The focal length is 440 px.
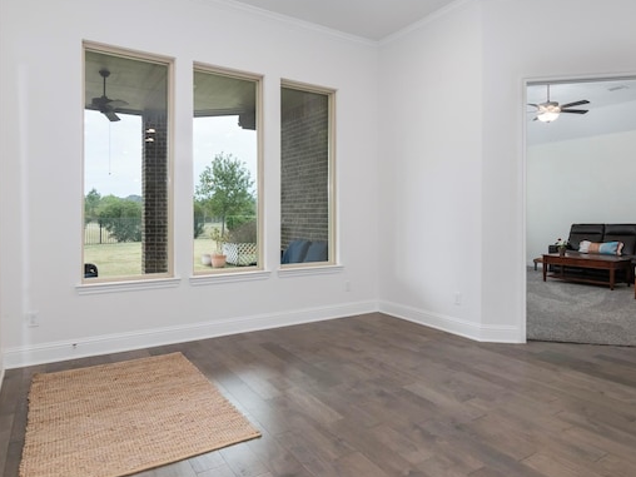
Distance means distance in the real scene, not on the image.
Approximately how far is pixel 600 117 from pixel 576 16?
572 centimetres

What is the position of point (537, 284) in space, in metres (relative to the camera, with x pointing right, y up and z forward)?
(3.76, -0.79, 7.49)

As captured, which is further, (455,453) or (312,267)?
(312,267)

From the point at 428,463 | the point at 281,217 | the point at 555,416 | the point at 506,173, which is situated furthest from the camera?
the point at 281,217

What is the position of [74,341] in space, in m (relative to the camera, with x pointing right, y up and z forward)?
(-1.92, -0.81, 3.57)

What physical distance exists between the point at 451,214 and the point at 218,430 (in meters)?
2.96

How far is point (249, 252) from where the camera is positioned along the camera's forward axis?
4.54 meters

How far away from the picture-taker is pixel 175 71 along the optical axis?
396 centimetres

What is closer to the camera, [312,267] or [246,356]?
[246,356]

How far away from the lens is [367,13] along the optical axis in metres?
4.39

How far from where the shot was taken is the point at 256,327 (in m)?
4.40

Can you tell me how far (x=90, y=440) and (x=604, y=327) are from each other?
4732 millimetres

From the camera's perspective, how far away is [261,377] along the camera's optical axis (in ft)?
10.3

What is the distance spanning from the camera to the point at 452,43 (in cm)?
424

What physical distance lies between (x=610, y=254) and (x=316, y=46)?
6454 millimetres

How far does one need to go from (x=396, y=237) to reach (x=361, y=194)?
643 mm

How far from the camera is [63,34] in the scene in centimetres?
346

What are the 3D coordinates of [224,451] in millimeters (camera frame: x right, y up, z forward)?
(-448, -1025, 2171)

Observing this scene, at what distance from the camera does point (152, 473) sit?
2.00m

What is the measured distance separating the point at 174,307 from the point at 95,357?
0.72 metres

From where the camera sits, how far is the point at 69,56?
3.49m

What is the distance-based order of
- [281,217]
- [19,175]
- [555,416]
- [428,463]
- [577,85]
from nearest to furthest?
[428,463] → [555,416] → [19,175] → [281,217] → [577,85]

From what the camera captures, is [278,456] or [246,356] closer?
[278,456]
